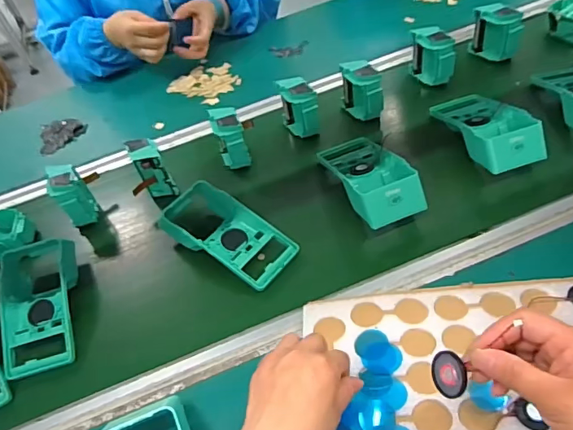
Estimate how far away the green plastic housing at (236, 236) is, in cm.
59.8
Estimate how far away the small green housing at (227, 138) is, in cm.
69.9
